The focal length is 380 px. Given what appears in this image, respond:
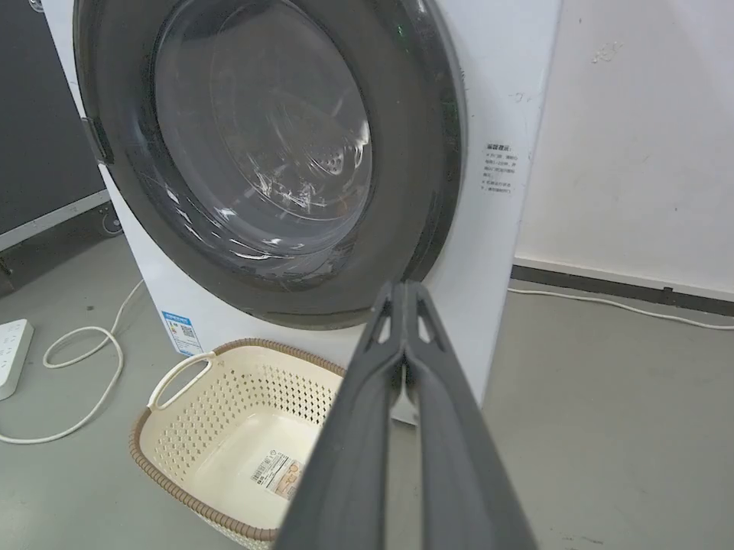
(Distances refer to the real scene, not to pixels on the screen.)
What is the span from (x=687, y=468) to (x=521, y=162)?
599 millimetres

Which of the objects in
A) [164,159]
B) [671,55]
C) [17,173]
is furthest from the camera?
[17,173]

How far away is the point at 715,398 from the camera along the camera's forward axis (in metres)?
0.647

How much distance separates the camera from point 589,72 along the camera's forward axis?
709 millimetres

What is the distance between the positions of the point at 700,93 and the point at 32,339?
1539 millimetres

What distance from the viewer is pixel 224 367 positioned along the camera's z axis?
63.3 cm

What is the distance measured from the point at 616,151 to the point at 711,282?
1.299ft

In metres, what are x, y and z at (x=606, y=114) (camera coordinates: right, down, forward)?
(0.497, -0.335, 0.730)

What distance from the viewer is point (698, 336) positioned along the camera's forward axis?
0.778 metres

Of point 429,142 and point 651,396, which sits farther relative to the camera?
point 651,396

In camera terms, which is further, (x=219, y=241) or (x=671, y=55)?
(x=671, y=55)

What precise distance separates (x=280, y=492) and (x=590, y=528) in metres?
0.456

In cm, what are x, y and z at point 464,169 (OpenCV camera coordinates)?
(9.0, -9.7, 33.9)

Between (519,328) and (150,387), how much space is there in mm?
791

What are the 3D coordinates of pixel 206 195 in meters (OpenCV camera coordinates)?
(-0.227, -0.113, 0.545)

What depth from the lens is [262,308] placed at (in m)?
0.530

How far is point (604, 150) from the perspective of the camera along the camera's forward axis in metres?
0.764

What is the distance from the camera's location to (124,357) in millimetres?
840

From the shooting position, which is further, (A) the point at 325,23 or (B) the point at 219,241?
(B) the point at 219,241

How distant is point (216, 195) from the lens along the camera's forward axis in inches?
21.62

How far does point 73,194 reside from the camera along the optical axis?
3.750 feet

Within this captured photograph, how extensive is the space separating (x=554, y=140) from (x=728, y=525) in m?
0.743

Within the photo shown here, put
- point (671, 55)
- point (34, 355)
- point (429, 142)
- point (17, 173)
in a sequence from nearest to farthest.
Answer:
point (429, 142), point (671, 55), point (34, 355), point (17, 173)
